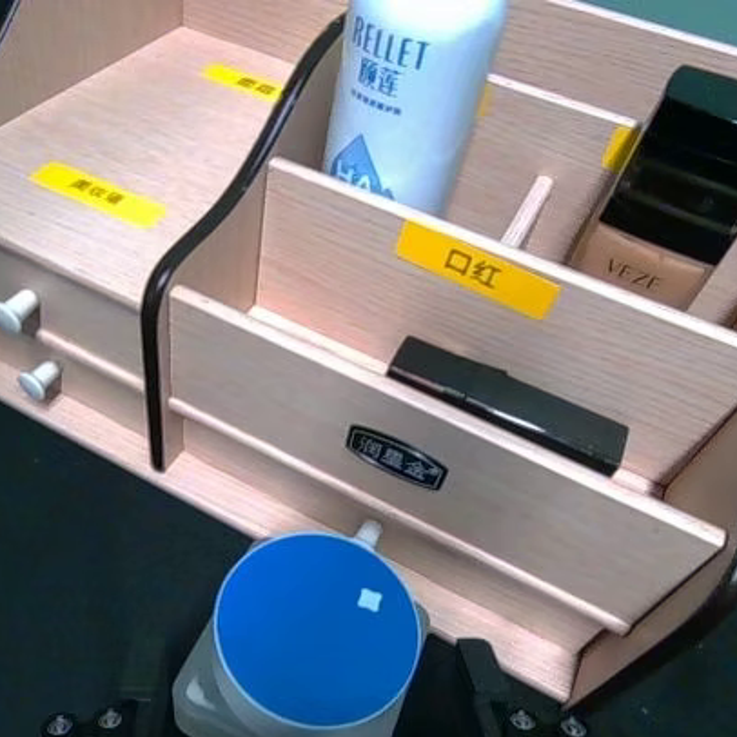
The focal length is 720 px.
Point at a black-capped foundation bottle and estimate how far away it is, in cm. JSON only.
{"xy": [690, 173], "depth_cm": 19.7}
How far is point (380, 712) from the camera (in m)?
0.17
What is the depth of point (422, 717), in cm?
22.4
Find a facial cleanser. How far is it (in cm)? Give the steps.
Position in the image: (409, 93)
Edges: (340, 70), (476, 109)
Size in pixels = √((476 − 340)² + (109 − 70)²) = 141 px
Physical size ≈ 4.2 cm
Depth = focal length × physical size / size in pixels = 720 × 4.2 / 141 = 21.4 cm
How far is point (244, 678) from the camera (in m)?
0.17
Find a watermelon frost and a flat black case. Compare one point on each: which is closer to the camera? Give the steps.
Watermelon frost: at (309, 659), depth ≈ 17.8 cm
Flat black case: at (509, 405), depth ≈ 22.6 cm
Compare the depths: 17.8 < 22.6
Closer to the camera: watermelon frost
